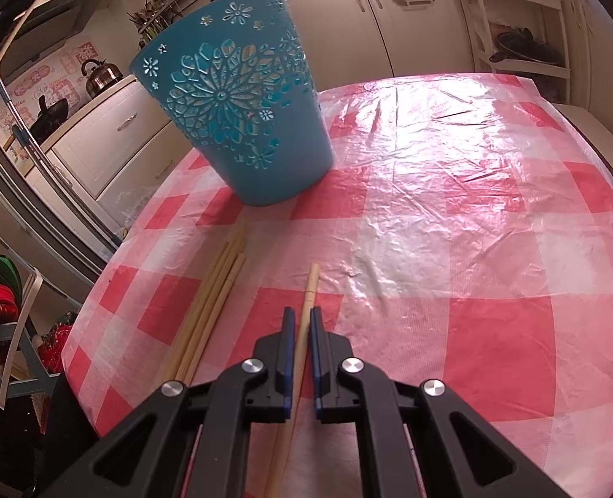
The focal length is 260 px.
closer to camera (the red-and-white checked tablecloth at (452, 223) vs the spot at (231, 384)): the spot at (231, 384)
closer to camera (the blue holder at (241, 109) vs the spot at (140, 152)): the blue holder at (241, 109)
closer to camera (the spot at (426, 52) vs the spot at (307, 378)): the spot at (307, 378)
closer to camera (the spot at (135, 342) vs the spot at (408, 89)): the spot at (135, 342)
